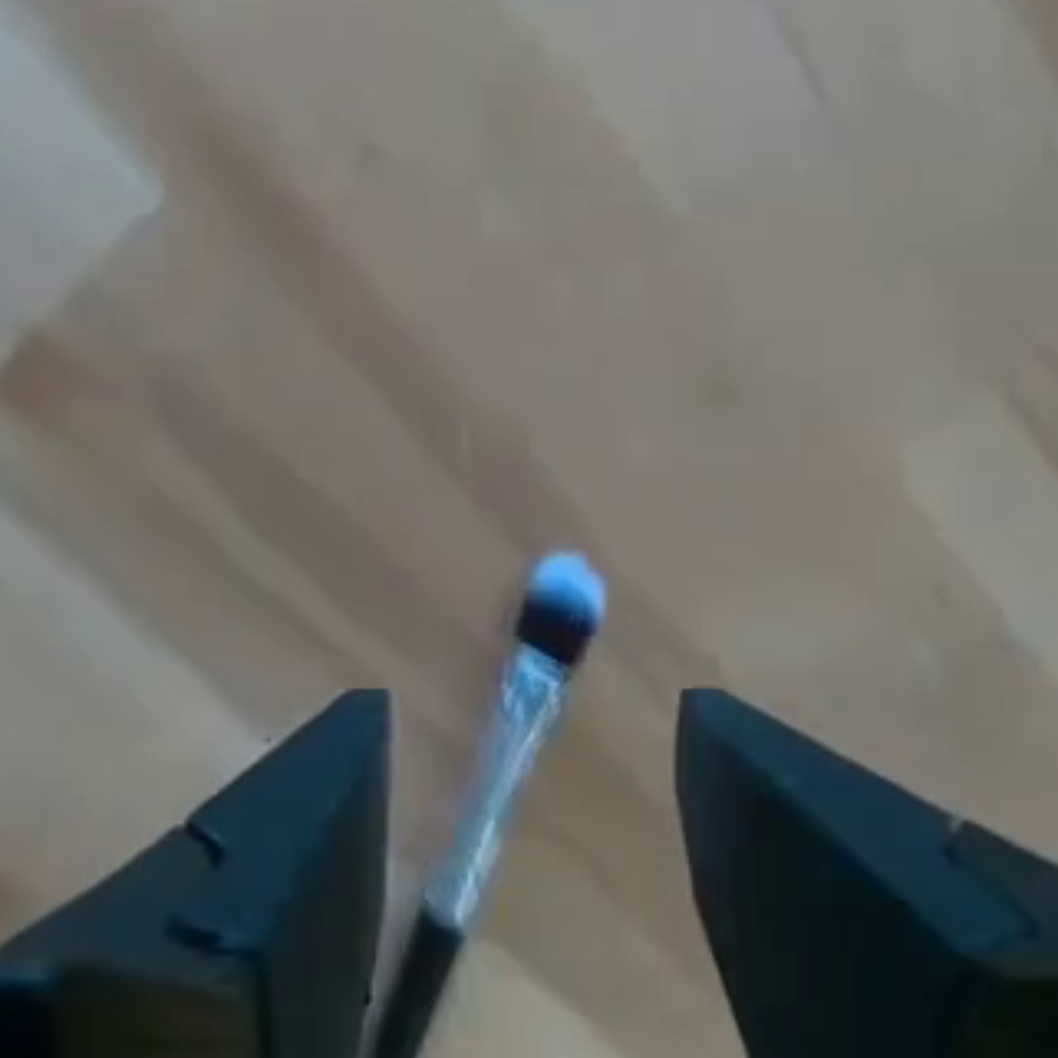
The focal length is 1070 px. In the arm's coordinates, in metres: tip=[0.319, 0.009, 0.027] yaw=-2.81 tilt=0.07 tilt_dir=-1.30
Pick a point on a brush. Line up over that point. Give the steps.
Brush: pixel (509, 726)
Where the gripper would land: (522, 617)
Gap right in the picture ≈ -0.001 m
Gap up in the picture ≈ -0.016 m
Picture right, in the arm's axes = (cos(yaw), sin(yaw)) = (cos(-2.81), sin(-2.81)) = (-0.946, -0.326)
Picture up, in the arm's axes = (-sin(yaw), cos(yaw)) = (0.326, -0.946)
Move = gap right × picture right + gap up × picture up = -0.001 × (-0.946, -0.326) + (-0.016) × (0.326, -0.946) = (-0.004, 0.015) m
Goal = tip + move = (0.319, 0.009) + (-0.004, 0.015) = (0.315, 0.024) m
Distance to move = √((-0.004)² + 0.015²) = 0.016 m
Already lined up (within 0.02 m)? 0.016 < 0.02, so yes
